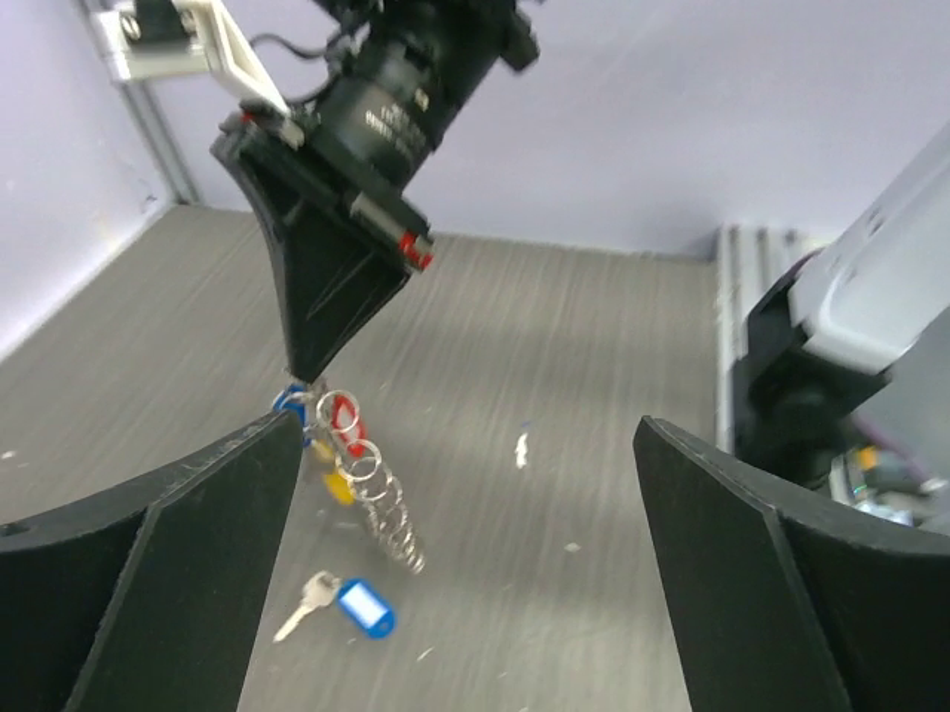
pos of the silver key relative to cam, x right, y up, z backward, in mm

-109, -163, -410

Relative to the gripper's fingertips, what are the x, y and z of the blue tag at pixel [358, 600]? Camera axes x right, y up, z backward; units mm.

-79, -150, -251

